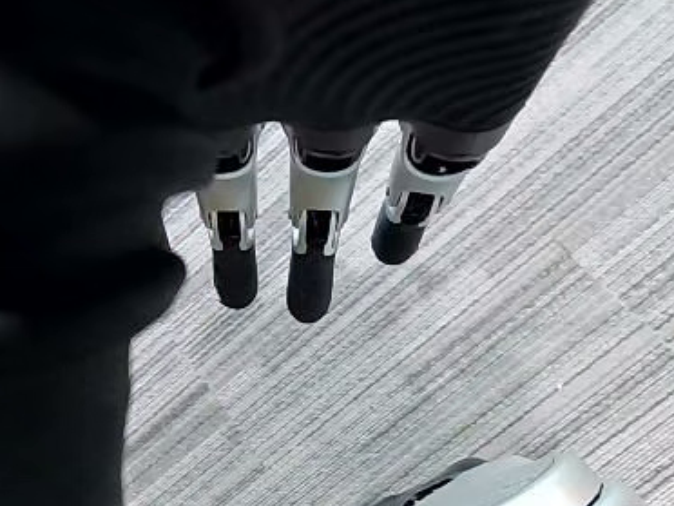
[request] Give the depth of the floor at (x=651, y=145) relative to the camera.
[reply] Roughly 22.0 in
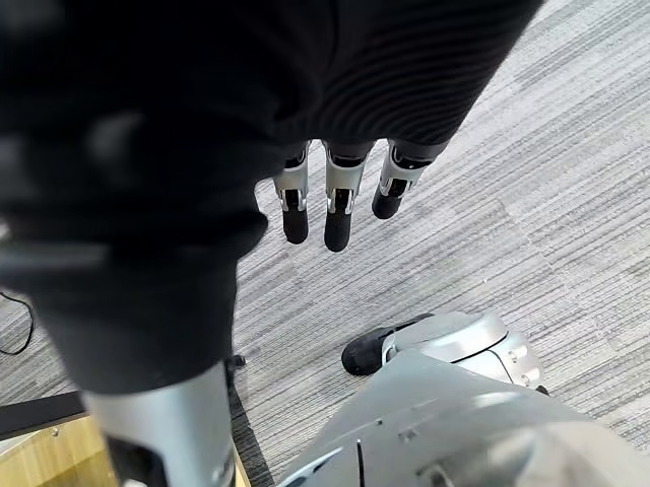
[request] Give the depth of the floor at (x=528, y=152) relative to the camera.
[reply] Roughly 19.6 in
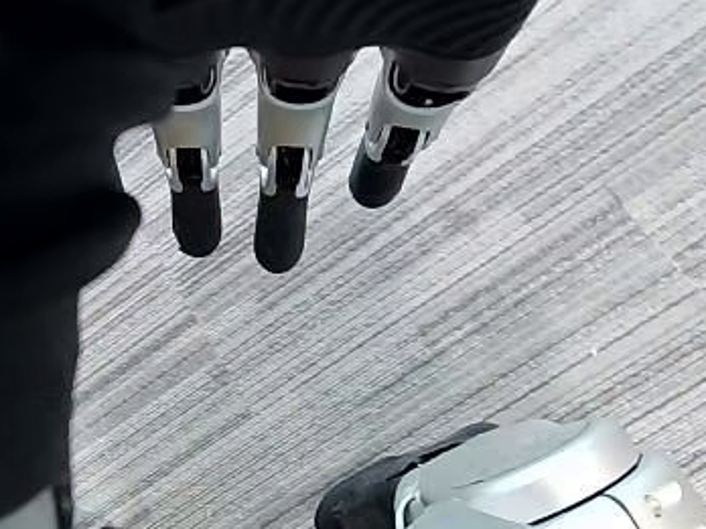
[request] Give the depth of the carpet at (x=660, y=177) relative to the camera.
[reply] Roughly 21.8 in
